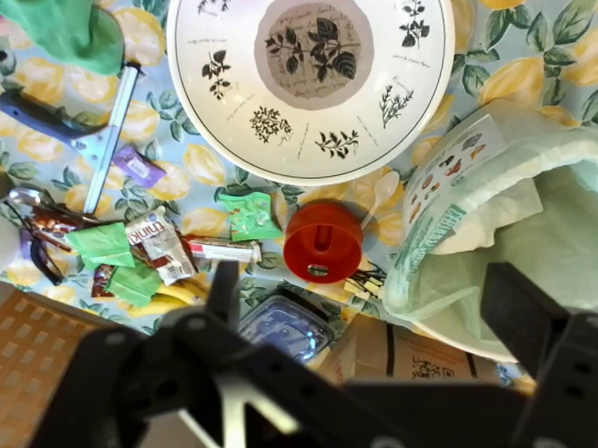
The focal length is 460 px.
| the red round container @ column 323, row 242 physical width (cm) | 12 |
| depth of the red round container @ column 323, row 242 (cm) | 76 |
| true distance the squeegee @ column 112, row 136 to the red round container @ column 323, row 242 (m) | 0.38 |
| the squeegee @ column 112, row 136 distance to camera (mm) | 712 |
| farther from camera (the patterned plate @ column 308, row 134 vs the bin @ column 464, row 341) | patterned plate |
